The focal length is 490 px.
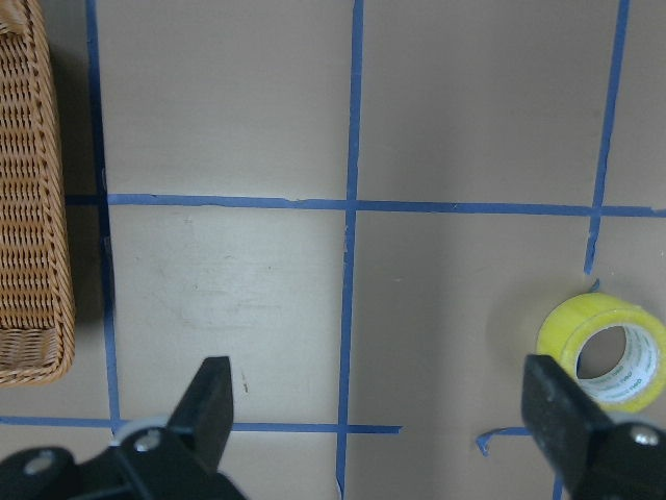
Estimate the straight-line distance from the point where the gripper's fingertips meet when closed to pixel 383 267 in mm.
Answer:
323

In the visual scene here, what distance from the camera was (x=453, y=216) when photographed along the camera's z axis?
47.1cm

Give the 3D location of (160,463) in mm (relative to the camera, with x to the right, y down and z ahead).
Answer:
(-34, 41, 92)

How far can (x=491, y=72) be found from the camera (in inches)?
17.47

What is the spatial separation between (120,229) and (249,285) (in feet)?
0.441

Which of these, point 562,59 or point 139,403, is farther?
point 139,403

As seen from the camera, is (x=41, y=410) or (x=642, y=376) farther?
(x=41, y=410)

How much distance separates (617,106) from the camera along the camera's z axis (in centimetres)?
45.2

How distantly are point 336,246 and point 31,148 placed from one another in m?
0.289

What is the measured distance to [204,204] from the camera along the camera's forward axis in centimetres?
46.5

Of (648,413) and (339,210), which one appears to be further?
(648,413)

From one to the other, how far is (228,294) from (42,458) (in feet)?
1.294

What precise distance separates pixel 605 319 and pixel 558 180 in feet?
0.444

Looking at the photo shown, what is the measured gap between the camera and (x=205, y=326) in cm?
48.9

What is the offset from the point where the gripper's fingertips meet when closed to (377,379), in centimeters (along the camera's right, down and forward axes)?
(2.6, 9.7, 34.4)

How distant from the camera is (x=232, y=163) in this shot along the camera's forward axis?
45.7 cm

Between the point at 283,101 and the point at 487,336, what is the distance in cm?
30.7

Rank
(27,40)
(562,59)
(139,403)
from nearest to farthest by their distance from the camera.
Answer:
(27,40), (562,59), (139,403)

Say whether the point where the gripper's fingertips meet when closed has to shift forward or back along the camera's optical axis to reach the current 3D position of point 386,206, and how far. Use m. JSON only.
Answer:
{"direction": "forward", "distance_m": 0.309}

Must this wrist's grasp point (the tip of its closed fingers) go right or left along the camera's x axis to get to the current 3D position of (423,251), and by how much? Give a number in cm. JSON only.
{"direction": "right", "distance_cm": 6.9}

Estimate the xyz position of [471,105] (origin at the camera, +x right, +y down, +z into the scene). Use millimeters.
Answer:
(121, -132, 450)

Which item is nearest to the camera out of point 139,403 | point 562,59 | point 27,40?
point 27,40

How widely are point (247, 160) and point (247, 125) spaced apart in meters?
0.032

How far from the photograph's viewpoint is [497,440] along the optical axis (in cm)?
52.0

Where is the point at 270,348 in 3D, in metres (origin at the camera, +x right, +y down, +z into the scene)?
(-0.072, 0.102, 0.495)

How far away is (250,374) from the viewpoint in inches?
19.70

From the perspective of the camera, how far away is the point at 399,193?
46.5cm
